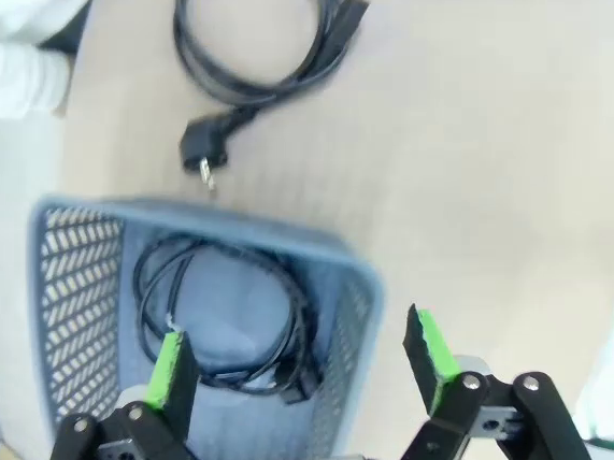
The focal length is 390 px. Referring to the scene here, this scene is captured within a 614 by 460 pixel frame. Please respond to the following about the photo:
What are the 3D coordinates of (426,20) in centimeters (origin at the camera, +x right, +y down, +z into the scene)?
(10.1, -17.8, 28.8)

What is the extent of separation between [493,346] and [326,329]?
6.48 inches

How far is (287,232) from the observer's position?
9.93 inches

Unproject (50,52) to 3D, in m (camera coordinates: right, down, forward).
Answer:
(-0.270, -0.188, 0.317)

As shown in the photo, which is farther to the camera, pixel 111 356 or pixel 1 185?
pixel 1 185

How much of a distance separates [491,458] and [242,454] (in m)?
0.282

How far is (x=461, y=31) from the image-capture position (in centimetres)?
28.8

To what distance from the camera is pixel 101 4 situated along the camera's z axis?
0.295 metres

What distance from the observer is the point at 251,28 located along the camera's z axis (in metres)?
0.297

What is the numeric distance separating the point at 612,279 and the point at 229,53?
436 mm

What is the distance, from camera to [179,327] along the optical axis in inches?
13.51

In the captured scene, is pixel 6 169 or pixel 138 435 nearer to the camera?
pixel 138 435

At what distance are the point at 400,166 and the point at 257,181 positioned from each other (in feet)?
0.390

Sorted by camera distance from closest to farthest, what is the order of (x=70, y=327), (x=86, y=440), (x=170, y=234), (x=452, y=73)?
(x=86, y=440) < (x=70, y=327) < (x=452, y=73) < (x=170, y=234)

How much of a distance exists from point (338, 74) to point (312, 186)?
0.095 metres

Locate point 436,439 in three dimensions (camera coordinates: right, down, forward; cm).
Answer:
(2.9, 4.6, 7.4)

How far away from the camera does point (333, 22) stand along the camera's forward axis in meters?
0.273

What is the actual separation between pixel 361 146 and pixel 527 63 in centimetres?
17.5

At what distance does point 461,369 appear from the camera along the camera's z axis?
0.101m

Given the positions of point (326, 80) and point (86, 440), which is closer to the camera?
point (86, 440)

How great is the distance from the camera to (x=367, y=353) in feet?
0.683

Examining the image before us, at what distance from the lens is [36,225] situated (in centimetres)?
20.6

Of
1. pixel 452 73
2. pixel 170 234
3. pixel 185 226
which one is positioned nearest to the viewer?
pixel 185 226
